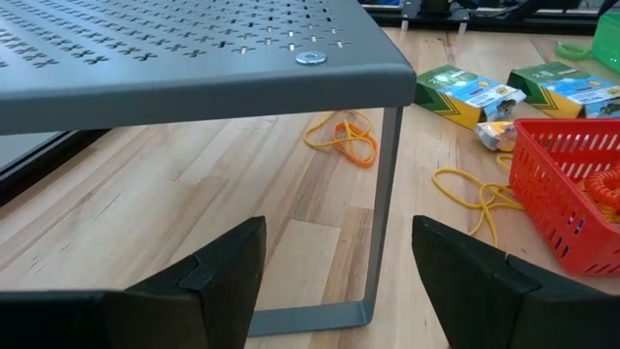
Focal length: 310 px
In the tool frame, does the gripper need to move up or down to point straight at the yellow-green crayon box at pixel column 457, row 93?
up
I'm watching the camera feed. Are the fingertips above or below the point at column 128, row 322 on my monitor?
above
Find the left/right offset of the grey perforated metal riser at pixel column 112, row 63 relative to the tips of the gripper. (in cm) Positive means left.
+7.4
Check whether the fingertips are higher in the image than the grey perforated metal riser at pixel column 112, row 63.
no
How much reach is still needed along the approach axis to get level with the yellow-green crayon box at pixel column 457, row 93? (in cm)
26.1
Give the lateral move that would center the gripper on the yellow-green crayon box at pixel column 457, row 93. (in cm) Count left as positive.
-15.0
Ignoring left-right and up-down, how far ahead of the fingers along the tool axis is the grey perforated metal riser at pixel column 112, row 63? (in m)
0.009
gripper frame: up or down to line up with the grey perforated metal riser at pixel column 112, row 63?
up
